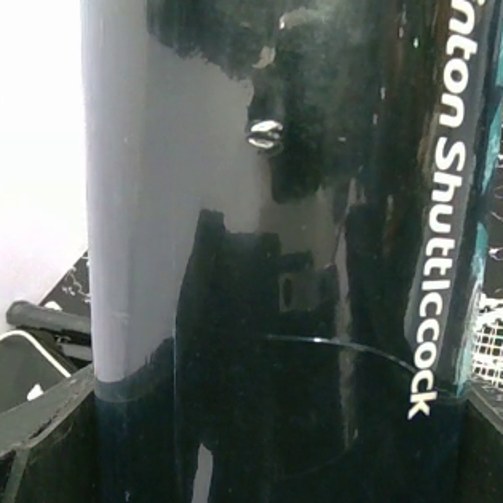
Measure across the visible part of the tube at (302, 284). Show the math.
True size ≈ 5.9 cm
Edge pixels: (91, 284), (479, 284)
Size in the image = 479 - 91 = 388 px
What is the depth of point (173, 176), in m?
0.079
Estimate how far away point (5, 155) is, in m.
0.624
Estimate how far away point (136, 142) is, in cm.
8.1
